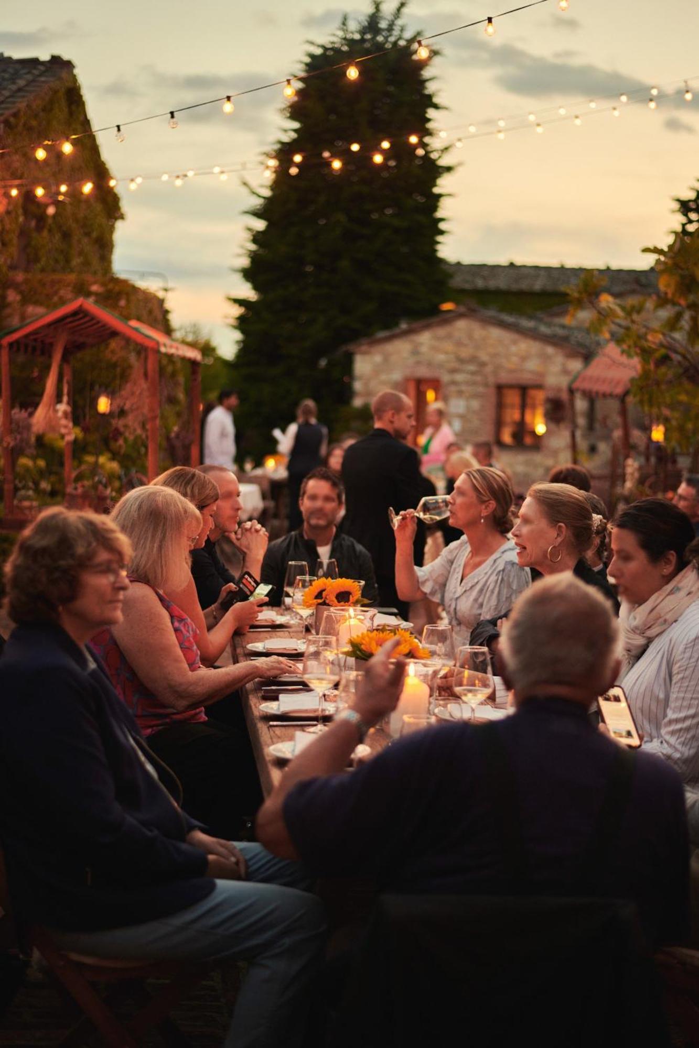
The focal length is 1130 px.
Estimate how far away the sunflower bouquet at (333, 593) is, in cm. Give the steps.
Endpoints: (304, 593), (362, 590)
Actual span ≈ 21.8 cm
Span in pixels = √((362 − 304)² + (593 − 590)²) = 58 px
Distance = focal length × actual span ÷ span in pixels = 1130 × 21.8 ÷ 58 = 424.7 cm
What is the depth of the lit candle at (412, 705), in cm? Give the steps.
Endpoints: (415, 667), (390, 735)
Actual span ≈ 18.7 cm
Span in pixels = √((415 − 390)² + (735 − 667)²) = 72 px
Distance = focal length × actual span ÷ span in pixels = 1130 × 18.7 ÷ 72 = 293.5 cm
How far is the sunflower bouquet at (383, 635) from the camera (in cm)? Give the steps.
Endpoints: (344, 653), (428, 649)
Actual span ≈ 22.8 cm
Span in pixels = √((428 − 344)² + (653 − 649)²) = 84 px
Distance = focal length × actual span ÷ span in pixels = 1130 × 22.8 ÷ 84 = 306.7 cm
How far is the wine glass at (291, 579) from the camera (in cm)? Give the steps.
Endpoints: (296, 560), (288, 607)
Actual span ≈ 19.4 cm
Span in pixels = √((296 − 288)² + (607 − 560)²) = 48 px
Distance = focal length × actual span ÷ span in pixels = 1130 × 19.4 ÷ 48 = 456.7 cm
